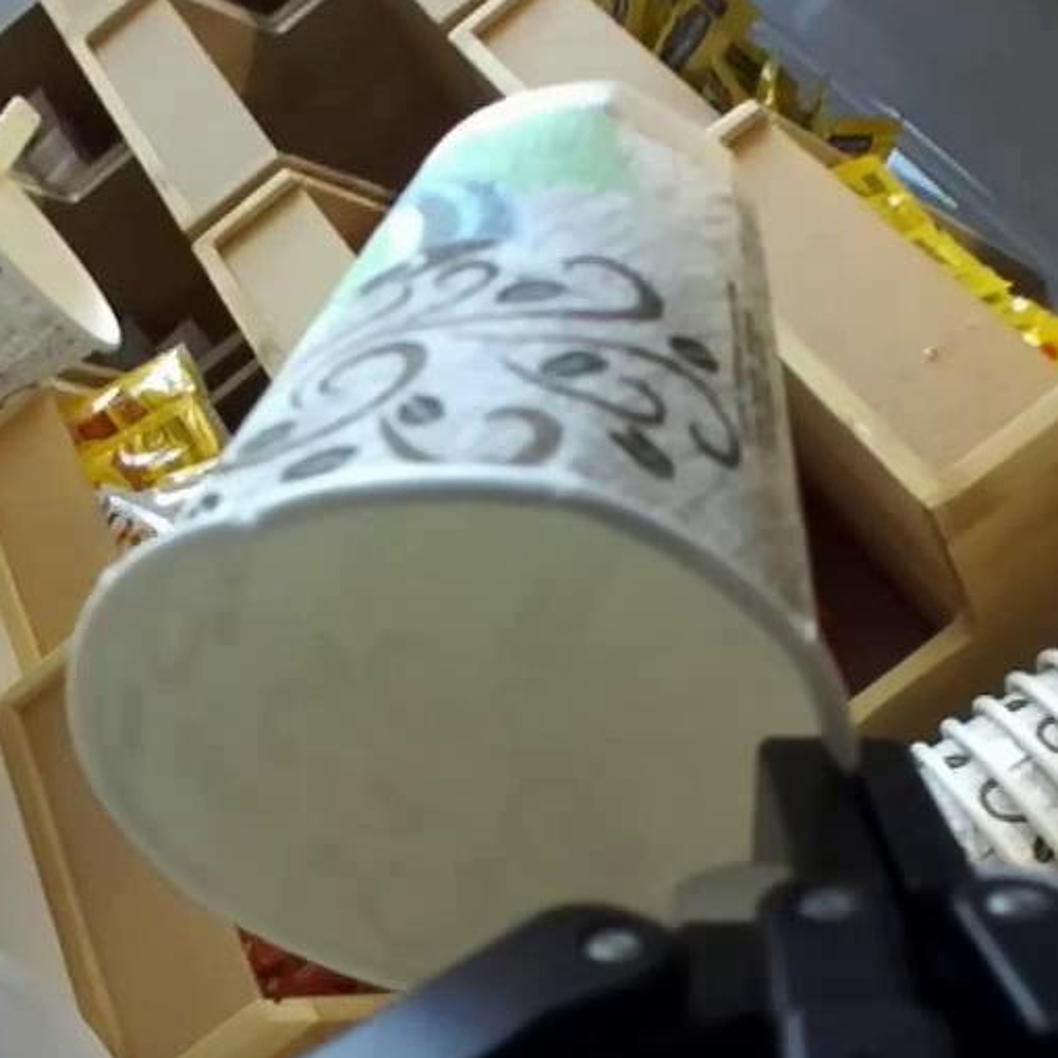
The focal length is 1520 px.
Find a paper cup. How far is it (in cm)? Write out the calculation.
Location: (442, 669)
Endpoints: (274, 380), (755, 753)
Apparent size = √((755 − 274)² + (753 − 380)²) = 609 px
True size ≈ 6.8 cm
Distance = focal length × true size ÷ apparent size = 1520 × 6.8 ÷ 609 = 17.0 cm
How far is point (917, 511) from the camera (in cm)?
39.7
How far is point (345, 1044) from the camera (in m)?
0.108
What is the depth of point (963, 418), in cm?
39.6
